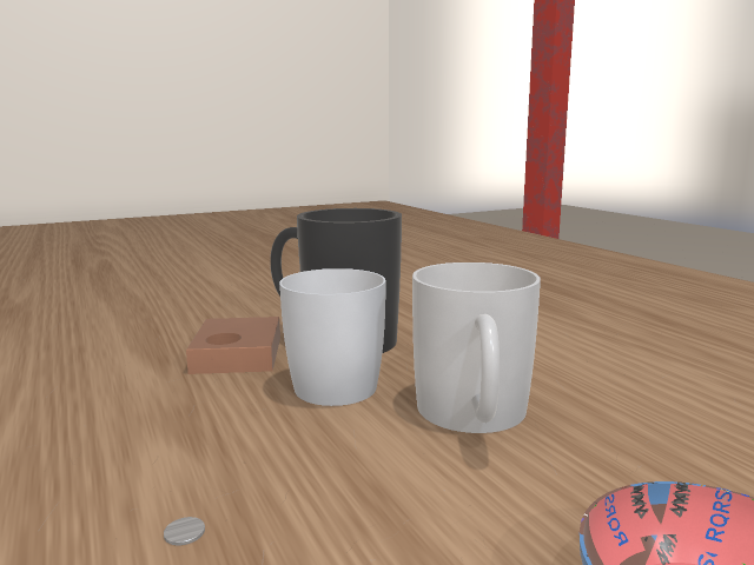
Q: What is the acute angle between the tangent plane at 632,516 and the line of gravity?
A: 25 degrees
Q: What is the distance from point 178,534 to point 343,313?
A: 162 mm
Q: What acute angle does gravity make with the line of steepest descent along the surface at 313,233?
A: 1 degree
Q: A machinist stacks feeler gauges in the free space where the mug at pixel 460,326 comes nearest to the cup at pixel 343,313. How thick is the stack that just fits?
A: 22 mm
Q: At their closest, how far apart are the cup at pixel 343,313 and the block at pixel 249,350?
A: 27 mm
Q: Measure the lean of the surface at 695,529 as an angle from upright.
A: 35 degrees
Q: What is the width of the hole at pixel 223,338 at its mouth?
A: 28 mm
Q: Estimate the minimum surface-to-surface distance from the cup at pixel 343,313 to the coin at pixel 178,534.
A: 132 mm
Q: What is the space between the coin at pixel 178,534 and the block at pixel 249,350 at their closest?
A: 183 mm
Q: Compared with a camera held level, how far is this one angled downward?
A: 14 degrees
